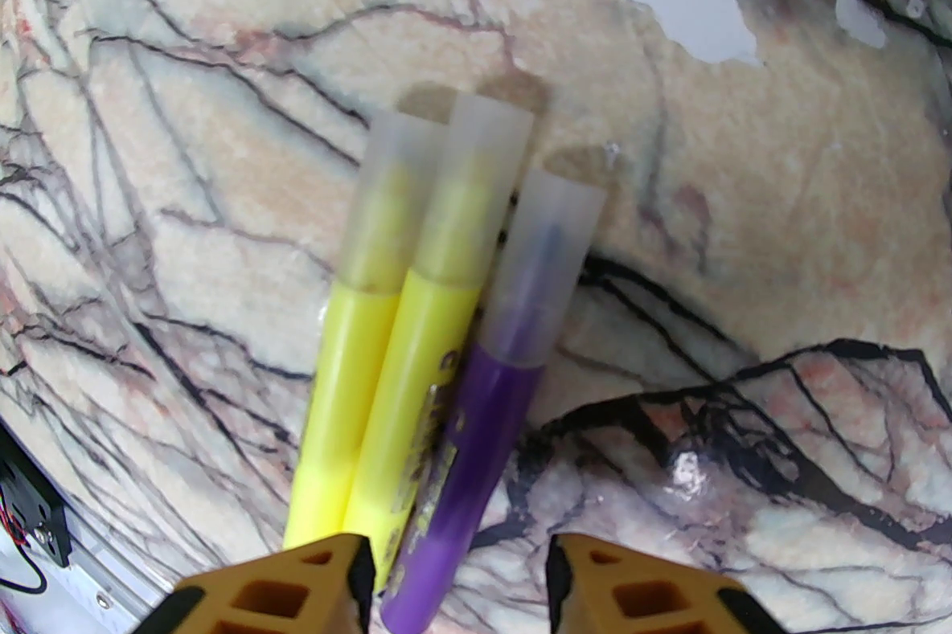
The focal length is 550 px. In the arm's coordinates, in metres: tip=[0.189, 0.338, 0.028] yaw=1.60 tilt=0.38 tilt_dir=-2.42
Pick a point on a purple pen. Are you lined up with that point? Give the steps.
Purple pen: at (556, 217)
Where the gripper would land: (495, 468)
Gap right in the picture ≈ 0.011 m
Gap up in the picture ≈ 0.052 m
Picture right, in the arm's axes = (cos(yaw), sin(yaw)) = (cos(1.60), sin(1.60)) = (-0.029, 1.000)
Picture up, in the arm's axes = (-sin(yaw), cos(yaw)) = (-1.000, -0.029)
Move = gap right × picture right + gap up × picture up = 0.011 × (-0.029, 1.000) + 0.052 × (-1.000, -0.029) = (-0.052, 0.009) m
Goal = tip + move = (0.189, 0.338) + (-0.052, 0.009) = (0.137, 0.347) m
Distance to move = √((-0.052)² + 0.009²) = 0.053 m
Lined up (within 0.02 m)? 0.053 ≥ 0.02, so no
